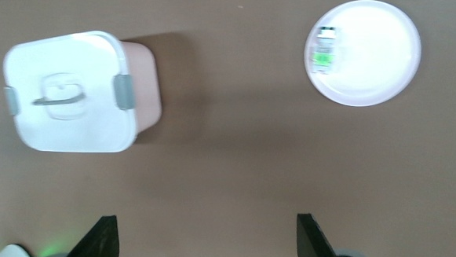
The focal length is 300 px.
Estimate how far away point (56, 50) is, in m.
0.606
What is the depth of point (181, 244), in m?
0.779
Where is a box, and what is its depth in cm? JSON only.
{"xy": [69, 133], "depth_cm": 63.7}
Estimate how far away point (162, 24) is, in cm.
67.8
